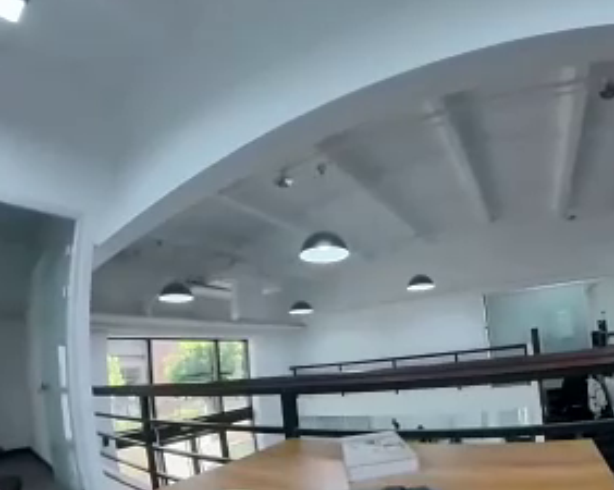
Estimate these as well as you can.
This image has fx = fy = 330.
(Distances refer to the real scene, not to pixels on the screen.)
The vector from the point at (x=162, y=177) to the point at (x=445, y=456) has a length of 2.3 meters.
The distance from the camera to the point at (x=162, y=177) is 2.3 meters.
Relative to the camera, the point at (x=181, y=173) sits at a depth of 2.1 meters.
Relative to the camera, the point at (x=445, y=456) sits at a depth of 0.7 meters.
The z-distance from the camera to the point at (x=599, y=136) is 3.3 meters.
